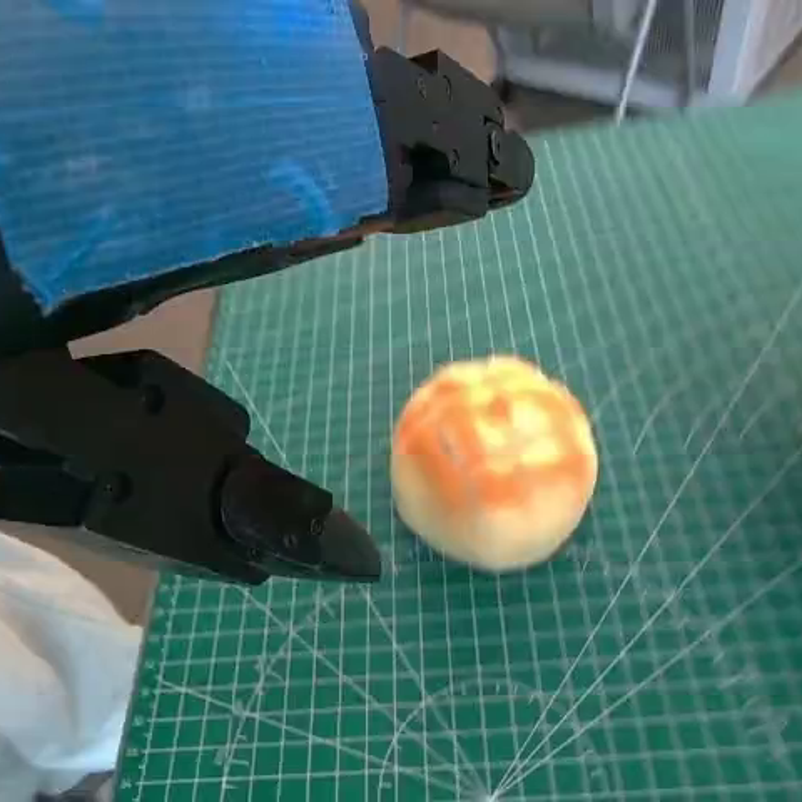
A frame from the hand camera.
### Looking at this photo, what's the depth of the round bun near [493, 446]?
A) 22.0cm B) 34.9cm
A

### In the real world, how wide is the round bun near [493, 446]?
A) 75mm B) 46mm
A

